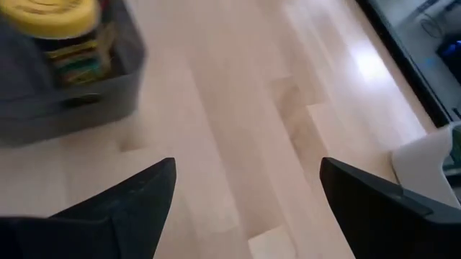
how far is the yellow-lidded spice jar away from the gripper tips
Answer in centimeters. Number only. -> 13.7
